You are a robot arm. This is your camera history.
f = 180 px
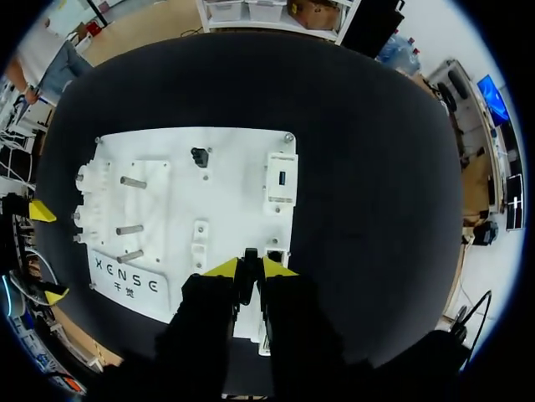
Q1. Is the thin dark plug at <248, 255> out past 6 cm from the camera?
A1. Yes.

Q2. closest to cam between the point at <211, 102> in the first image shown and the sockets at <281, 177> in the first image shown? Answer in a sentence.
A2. Comparing the point at <211, 102> in the first image shown with the sockets at <281, 177> in the first image shown, the nearer to the camera is the sockets at <281, 177> in the first image shown.

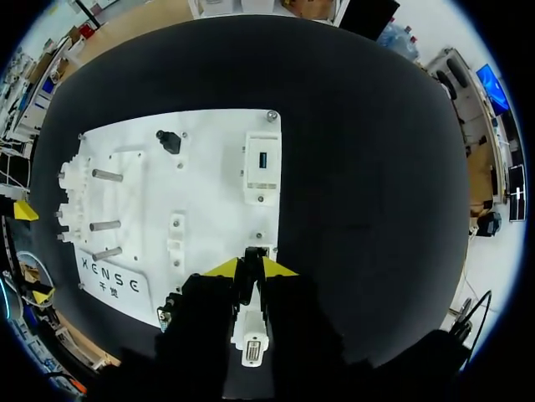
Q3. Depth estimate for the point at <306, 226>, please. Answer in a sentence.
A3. The point at <306, 226> sits 16.0 cm from the camera.

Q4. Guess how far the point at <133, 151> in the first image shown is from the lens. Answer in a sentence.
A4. The picture puts the point at <133, 151> in the first image shown at a depth of 18.4 cm.

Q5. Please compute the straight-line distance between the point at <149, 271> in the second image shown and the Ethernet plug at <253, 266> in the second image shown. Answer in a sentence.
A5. The distance separating the point at <149, 271> in the second image shown and the Ethernet plug at <253, 266> in the second image shown is roughly 12.6 cm.

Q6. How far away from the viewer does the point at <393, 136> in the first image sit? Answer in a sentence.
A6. The point at <393, 136> in the first image lies at roughly 19.5 cm from the camera.

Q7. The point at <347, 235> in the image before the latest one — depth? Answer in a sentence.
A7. The z-distance from the camera to the point at <347, 235> in the image before the latest one is 18.5 cm.

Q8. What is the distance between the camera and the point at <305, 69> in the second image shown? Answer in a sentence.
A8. Relative to the camera, the point at <305, 69> in the second image shown sits at a depth of 16.8 cm.

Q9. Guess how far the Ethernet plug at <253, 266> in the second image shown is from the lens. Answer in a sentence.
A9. The Ethernet plug at <253, 266> in the second image shown appears at a camera distance of 10.9 cm.

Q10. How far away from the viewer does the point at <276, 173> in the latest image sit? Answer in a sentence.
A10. Along the camera's viewing axis, the point at <276, 173> in the latest image is 13.6 cm out.

